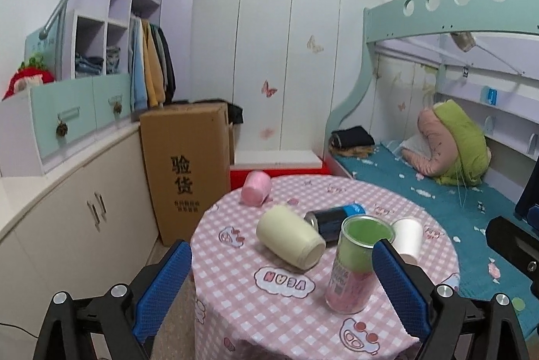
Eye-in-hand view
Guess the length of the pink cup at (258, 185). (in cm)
8.8 cm

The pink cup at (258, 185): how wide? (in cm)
6.2 cm

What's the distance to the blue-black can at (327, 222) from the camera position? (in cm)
41.0 cm

